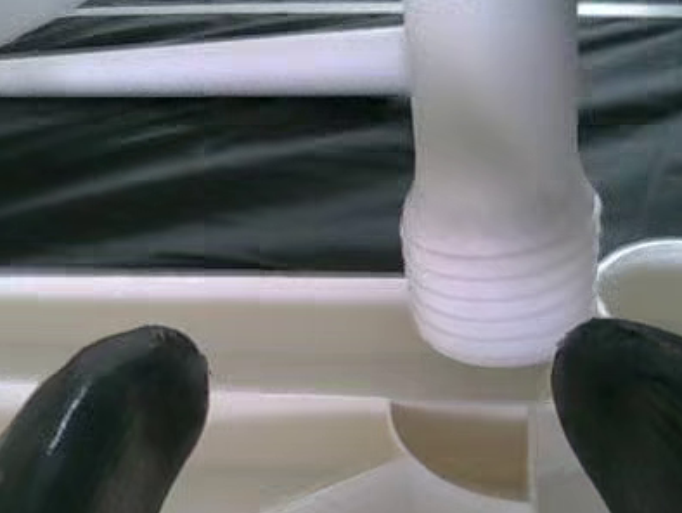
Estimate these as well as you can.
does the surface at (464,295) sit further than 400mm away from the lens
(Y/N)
N
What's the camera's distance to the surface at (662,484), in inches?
I'd estimate 2.9in.
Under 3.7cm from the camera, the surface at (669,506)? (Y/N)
N
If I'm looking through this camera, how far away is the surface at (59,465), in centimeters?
That's 6.2cm.
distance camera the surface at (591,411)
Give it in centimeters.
About 8.9cm.
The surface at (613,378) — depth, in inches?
The depth is 3.3in.
